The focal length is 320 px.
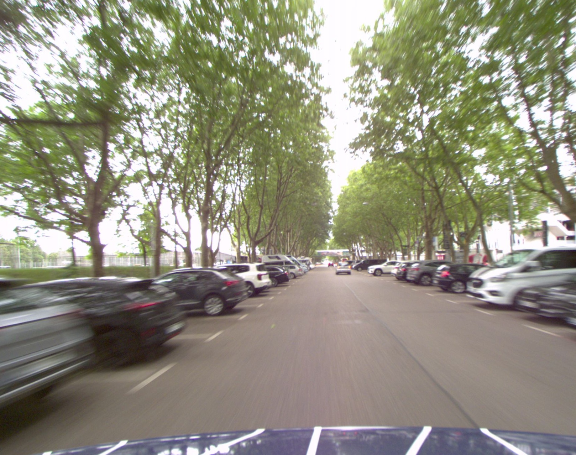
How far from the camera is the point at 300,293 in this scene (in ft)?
54.6

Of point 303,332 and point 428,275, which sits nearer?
point 303,332

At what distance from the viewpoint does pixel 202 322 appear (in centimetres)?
977

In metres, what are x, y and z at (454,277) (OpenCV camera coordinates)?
(7.78, 2.28, 14.16)

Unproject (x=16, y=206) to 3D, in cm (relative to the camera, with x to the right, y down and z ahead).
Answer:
(-1823, -124, 2435)

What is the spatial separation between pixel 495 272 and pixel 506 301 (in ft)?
3.10

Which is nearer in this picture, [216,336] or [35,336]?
[35,336]

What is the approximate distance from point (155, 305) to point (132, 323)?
626 millimetres

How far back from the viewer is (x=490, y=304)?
9366 millimetres

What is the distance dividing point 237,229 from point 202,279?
56005mm

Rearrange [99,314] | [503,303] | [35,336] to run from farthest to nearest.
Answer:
[503,303], [99,314], [35,336]

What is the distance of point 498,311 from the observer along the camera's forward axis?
361 inches

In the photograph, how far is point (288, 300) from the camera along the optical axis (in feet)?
45.5

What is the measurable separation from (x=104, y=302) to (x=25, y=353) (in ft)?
6.45

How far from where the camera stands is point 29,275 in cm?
2304

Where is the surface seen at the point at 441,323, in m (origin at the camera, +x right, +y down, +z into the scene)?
(3.90, 2.38, 7.57)

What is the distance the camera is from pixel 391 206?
36181mm

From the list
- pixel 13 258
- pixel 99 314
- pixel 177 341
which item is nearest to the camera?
pixel 99 314

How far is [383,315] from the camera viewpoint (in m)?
8.83

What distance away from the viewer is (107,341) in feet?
16.7

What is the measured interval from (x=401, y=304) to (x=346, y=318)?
342 centimetres

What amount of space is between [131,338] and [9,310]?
1683 millimetres

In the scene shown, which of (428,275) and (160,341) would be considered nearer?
(160,341)
